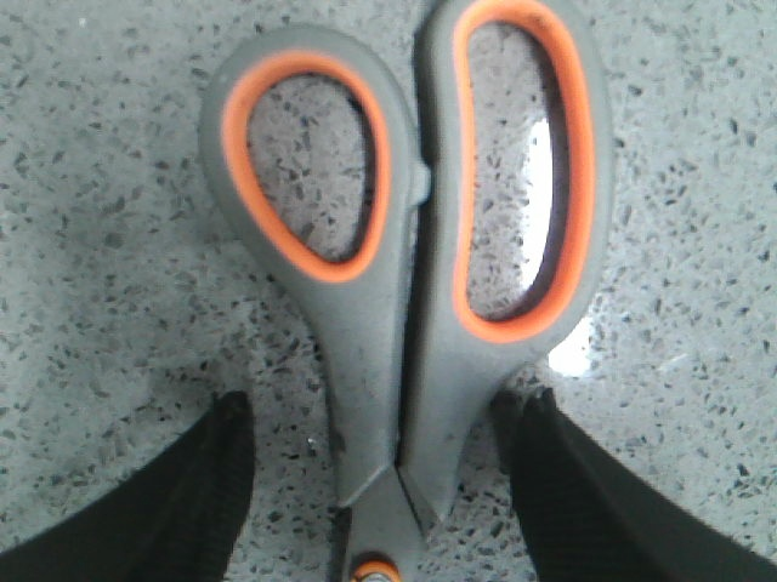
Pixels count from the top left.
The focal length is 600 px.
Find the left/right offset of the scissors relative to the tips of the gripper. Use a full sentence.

Measured left/right from the fingertips, the scissors sits 0.6 centimeters right.

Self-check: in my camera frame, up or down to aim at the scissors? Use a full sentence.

Judging by the wrist camera, the tool tip reaches alignment with the scissors by moving up.

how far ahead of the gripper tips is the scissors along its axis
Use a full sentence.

The approach-axis offset between the TCP and the scissors is 0.6 centimeters.

